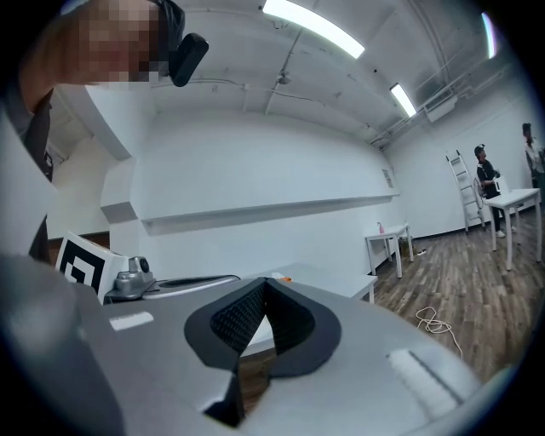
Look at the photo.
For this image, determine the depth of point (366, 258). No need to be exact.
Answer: approximately 2.0 m
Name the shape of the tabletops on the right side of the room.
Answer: Rectangular.
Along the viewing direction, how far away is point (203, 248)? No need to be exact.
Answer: approximately 1.3 m
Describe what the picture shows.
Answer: A fisheye view from a gripper shows a white-walled room with a wood-look floor, white tables, a ladder, a white cord on the floor and people standing in the background.
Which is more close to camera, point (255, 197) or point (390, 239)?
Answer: point (255, 197)
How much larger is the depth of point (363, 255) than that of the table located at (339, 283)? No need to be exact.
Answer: approximately 1.3 m
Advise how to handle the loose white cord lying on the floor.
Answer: Coil it up neatly to prevent tripping.
